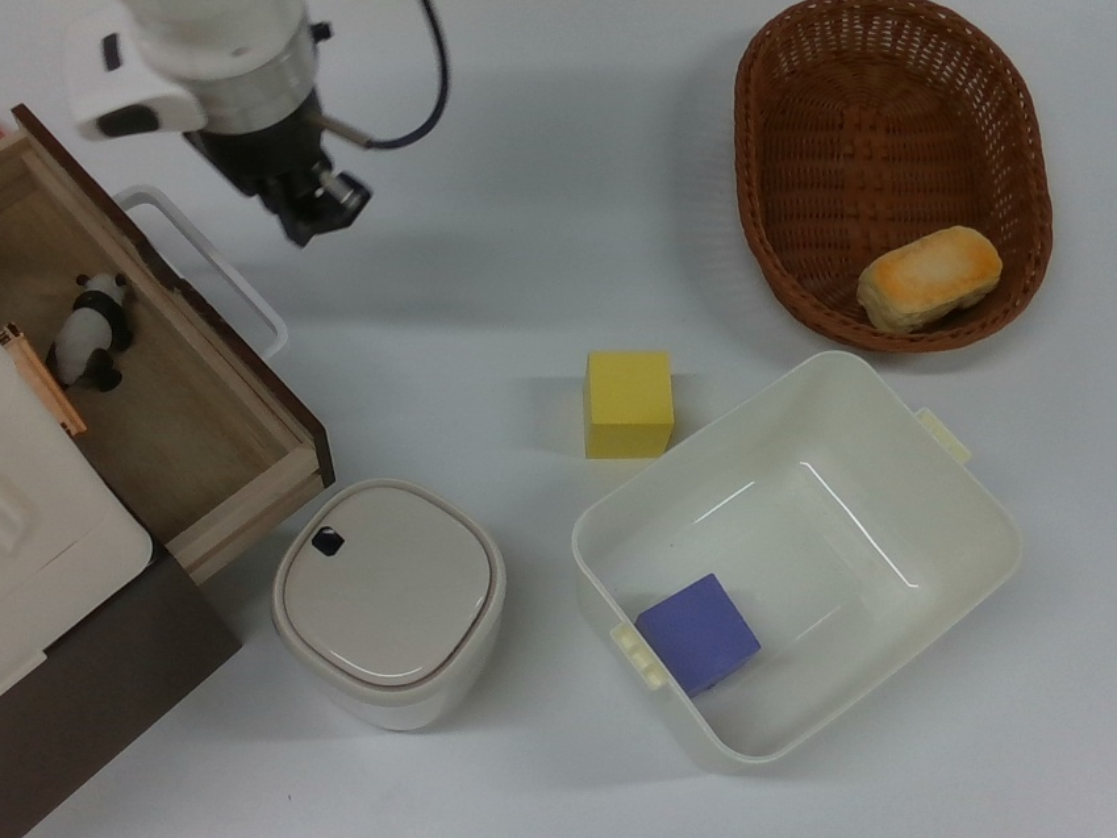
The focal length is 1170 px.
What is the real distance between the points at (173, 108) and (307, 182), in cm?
11.0
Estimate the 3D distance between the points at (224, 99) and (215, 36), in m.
0.044
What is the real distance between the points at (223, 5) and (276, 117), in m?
0.092
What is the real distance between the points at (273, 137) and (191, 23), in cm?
11.0
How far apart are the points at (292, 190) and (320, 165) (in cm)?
3.0
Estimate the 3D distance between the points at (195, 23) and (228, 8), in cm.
1.7
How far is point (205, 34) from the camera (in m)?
0.545
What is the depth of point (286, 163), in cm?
66.3
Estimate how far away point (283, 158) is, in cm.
65.8
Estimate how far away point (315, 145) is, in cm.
67.5
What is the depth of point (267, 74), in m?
0.582
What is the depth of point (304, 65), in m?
0.605
